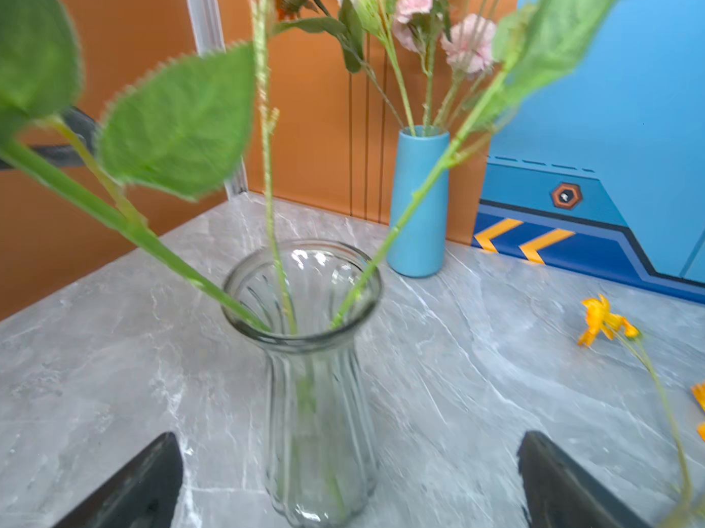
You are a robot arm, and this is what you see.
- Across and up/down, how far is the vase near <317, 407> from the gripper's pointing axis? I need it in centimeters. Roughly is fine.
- left by 2 cm / down by 10 cm
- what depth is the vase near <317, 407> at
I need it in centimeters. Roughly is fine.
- 22 cm
